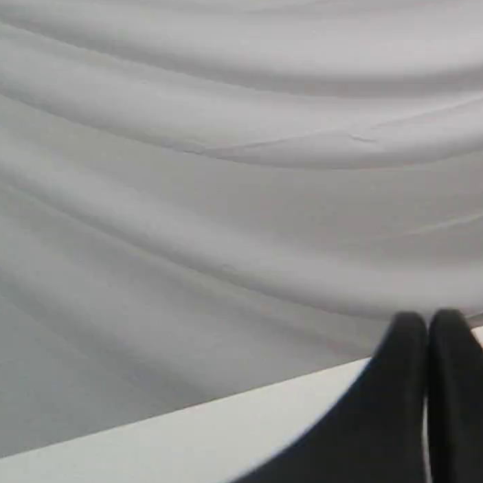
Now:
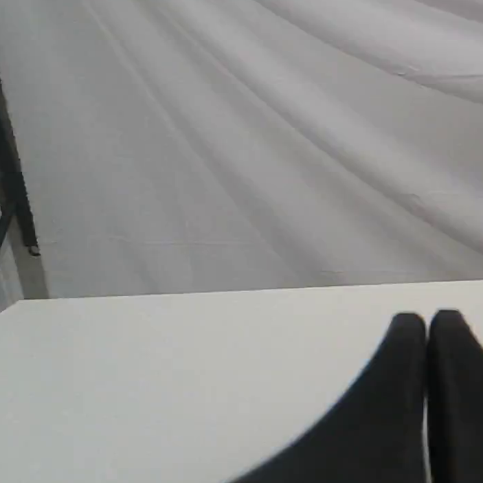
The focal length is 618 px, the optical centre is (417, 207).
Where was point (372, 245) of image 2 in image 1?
[188, 323]
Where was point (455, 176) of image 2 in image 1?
[264, 239]
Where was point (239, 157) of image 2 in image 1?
[16, 262]
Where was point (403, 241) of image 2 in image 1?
[222, 312]
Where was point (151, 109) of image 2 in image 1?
out of view
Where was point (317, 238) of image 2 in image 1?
[126, 329]
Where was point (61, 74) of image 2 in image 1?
out of view
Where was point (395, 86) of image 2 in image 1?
[185, 164]
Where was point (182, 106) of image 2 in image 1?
out of view
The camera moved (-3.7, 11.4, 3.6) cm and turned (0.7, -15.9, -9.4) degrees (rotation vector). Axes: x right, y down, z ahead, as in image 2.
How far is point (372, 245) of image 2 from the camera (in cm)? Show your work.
Match in image 1: (188, 323)
Lens distortion: small
With the camera's turn undone = (188, 323) rotated by (-0.7, 15.9, 9.4) degrees = (353, 300)
Shift in y = 300 - 245 = 55 px
Pixels from centre = 300 - 207 = 93 px
Depth = (focal length * move down - pixels from centre * move ahead) / shift = (618 * 11.4 - 93 * 3.6) / 55 = (7045.2 - 334.8) / 55 = 6710.4 / 55 = 122.0 cm
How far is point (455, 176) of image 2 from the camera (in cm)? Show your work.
Match in image 1: (264, 239)
Lens distortion: small
With the camera's turn undone = (264, 239) rotated by (-0.7, 15.9, 9.4) degrees = (434, 235)
Shift in y = 235 - 176 = 59 px
Pixels from centre = 235 - 207 = 28 px
Depth = (focal length * move down - pixels from centre * move ahead) / shift = (618 * 11.4 - 28 * 3.6) / 59 = (7045.2 - 100.8) / 59 = 6944.4 / 59 = 117.7 cm
